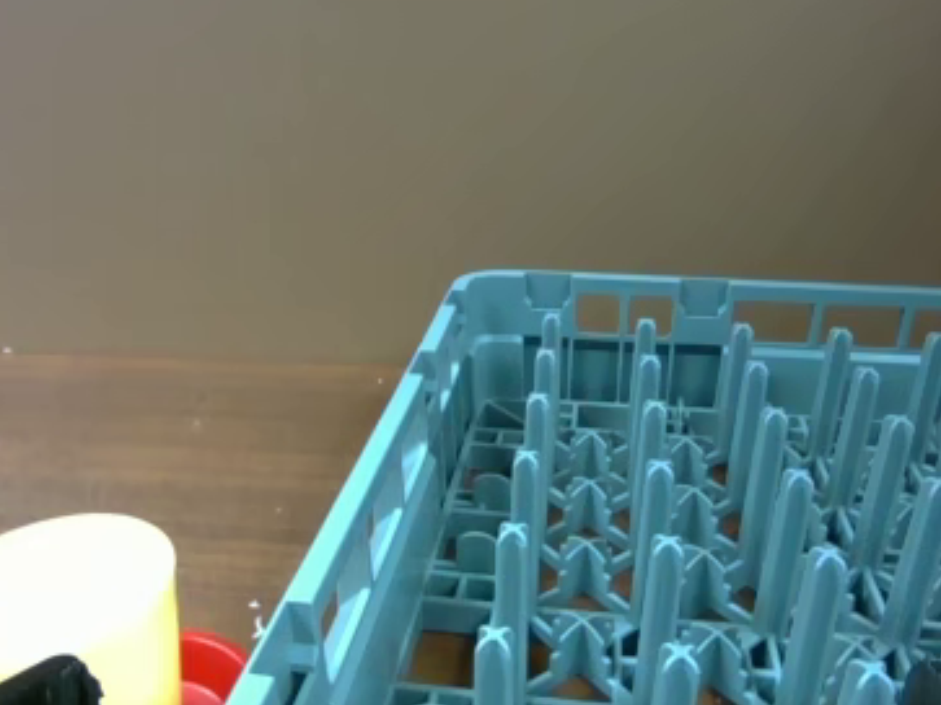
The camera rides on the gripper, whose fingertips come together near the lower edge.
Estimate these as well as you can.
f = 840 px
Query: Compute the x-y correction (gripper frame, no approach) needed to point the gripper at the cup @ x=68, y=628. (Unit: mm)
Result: left: 132; down: 101
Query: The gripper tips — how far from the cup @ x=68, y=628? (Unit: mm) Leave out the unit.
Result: 212
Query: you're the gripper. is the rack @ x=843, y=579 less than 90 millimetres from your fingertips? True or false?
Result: False.
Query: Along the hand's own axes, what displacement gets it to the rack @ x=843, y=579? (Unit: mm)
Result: right: 113; down: 99; forward: 154
